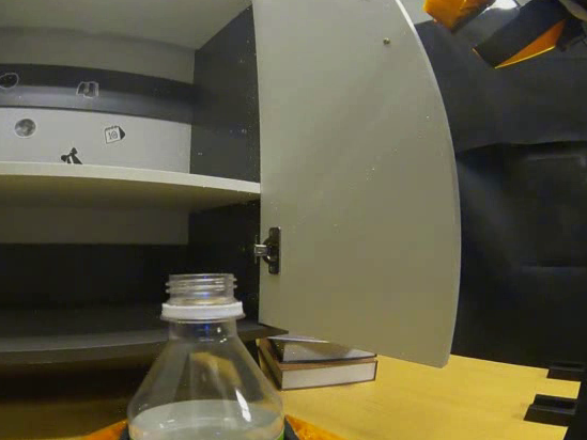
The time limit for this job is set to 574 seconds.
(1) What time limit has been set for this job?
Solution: The time limit for this job is 574 seconds.
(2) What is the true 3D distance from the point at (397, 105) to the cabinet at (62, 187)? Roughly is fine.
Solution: 14 inches
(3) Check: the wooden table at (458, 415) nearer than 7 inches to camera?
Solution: no
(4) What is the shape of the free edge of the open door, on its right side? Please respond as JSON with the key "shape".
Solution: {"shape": "curved"}
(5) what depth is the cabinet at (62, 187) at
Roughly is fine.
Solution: 13 inches
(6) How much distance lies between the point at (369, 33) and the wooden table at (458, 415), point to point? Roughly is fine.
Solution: 22 inches
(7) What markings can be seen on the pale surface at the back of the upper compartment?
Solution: Small sticker-like pictures
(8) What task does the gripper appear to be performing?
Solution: Holding or moving a bottle near a cabinet
